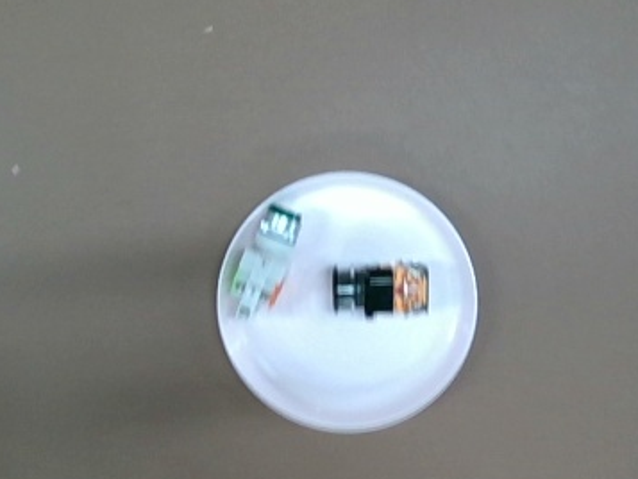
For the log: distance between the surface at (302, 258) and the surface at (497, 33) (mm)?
210 millimeters or so.
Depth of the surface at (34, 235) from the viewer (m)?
Its depth is about 0.52 meters.
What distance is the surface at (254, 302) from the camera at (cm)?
48 centimeters from the camera.
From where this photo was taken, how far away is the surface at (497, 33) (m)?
0.49 meters from the camera.
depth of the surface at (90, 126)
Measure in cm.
I'd say 51 centimeters.
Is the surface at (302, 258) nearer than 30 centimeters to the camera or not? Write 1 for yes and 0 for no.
0
